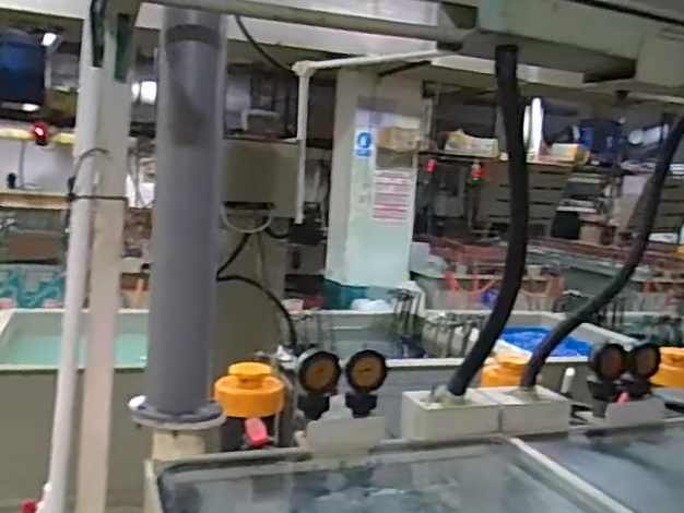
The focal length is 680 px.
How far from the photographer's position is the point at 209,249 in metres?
1.176

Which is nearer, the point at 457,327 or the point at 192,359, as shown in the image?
the point at 192,359

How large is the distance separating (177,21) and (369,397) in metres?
0.729

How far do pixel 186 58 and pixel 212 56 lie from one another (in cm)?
4.7

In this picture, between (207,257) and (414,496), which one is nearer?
(414,496)

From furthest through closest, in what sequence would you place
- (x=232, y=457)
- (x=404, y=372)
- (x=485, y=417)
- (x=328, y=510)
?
(x=404, y=372) > (x=485, y=417) > (x=232, y=457) > (x=328, y=510)

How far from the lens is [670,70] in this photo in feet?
4.041

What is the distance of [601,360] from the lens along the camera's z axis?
4.623 feet

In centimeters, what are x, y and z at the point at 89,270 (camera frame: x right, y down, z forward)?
(-38.1, 2.1, 101.8)

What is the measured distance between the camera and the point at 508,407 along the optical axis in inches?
50.43

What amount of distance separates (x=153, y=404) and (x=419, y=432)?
479 millimetres

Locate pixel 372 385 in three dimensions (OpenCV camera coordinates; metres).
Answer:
(0.053, 0.230, 1.200)

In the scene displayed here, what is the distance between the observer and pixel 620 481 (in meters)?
1.136

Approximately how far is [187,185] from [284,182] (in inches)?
40.42

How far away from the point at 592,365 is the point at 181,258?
874 mm

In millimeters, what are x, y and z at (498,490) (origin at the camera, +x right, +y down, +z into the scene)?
(275, 411, 1187)

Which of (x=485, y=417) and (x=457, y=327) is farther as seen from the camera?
(x=457, y=327)

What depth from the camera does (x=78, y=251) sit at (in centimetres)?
101.6

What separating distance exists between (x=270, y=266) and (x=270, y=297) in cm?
11.7

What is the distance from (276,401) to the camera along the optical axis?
54.79 inches

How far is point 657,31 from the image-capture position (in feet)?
3.855

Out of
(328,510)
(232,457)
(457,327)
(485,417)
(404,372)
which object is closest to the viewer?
(328,510)

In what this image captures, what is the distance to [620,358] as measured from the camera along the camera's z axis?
1399 millimetres
